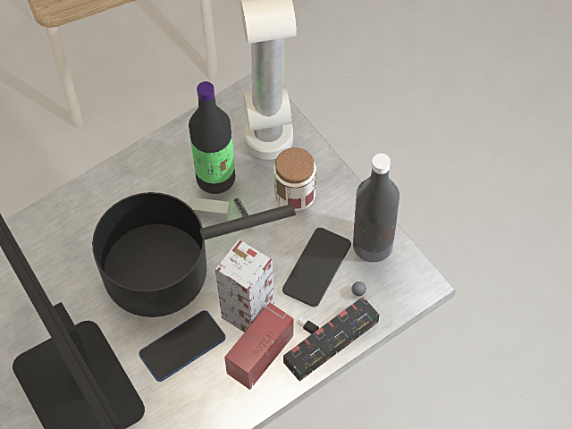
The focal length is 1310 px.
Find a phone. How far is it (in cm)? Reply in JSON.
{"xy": [181, 345], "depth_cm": 234.6}
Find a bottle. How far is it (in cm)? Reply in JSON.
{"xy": [211, 143], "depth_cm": 234.6}
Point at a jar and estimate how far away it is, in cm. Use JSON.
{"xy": [295, 179], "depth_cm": 238.2}
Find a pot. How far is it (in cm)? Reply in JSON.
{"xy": [160, 250], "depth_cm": 244.3}
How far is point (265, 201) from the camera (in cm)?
249.6
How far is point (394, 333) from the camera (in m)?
2.371
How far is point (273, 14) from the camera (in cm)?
209.6
